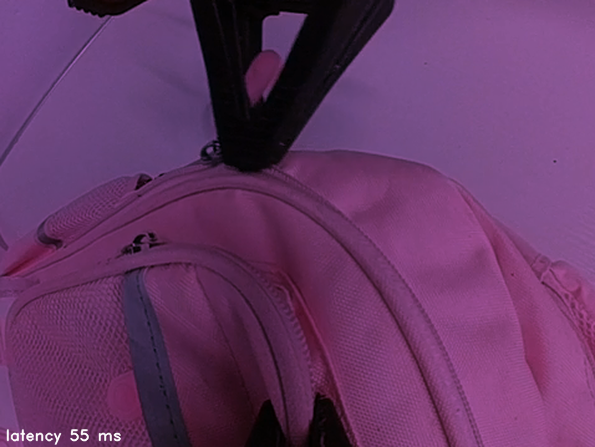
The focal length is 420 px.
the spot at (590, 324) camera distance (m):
0.16
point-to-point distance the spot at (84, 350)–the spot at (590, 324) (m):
0.21
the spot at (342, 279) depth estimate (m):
0.11
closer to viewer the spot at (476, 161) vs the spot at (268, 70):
spot at (268, 70)
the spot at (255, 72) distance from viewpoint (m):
0.14
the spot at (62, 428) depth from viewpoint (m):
0.13
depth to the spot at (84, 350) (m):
0.14
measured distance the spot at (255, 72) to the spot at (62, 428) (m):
0.15
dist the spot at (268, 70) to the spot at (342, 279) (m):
0.08
